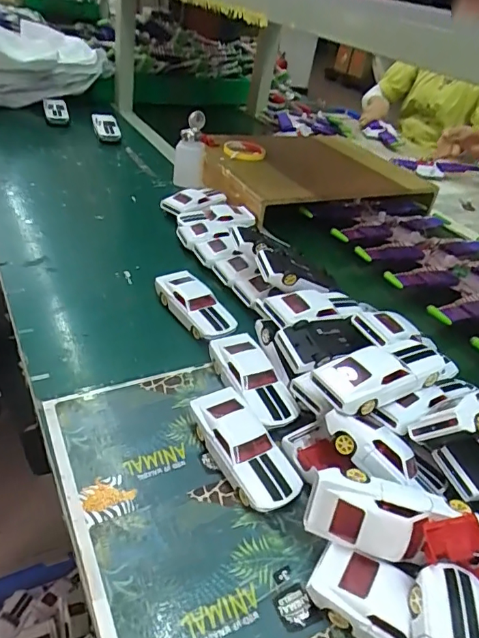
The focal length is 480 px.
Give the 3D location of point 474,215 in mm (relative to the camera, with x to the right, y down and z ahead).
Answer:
(518, -228, 1064)

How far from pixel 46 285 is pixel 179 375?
256 mm

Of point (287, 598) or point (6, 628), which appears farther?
point (6, 628)

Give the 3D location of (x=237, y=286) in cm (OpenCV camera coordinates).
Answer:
(-0.3, -4.4, 66.0)

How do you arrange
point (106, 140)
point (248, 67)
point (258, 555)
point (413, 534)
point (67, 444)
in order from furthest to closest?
1. point (248, 67)
2. point (106, 140)
3. point (67, 444)
4. point (258, 555)
5. point (413, 534)

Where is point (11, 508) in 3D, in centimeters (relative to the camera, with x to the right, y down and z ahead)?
(-55.7, 46.5, 118.2)

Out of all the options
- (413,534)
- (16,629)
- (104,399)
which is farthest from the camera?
(16,629)

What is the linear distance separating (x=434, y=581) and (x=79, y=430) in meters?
0.33

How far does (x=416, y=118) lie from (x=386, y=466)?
158.5cm

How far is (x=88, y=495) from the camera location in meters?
0.41

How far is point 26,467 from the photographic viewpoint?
48.91 inches

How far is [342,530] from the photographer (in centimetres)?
36.4

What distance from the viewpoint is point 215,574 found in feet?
1.21

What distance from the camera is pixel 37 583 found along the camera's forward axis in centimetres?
98.8

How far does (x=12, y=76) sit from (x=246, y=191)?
31.32 inches

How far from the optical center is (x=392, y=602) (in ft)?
1.10

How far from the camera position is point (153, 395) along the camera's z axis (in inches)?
20.14

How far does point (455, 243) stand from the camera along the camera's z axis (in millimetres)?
858

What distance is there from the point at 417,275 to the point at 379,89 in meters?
1.21

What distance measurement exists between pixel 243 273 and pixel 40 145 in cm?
67.9

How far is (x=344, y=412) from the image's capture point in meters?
0.42

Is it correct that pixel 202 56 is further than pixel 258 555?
Yes
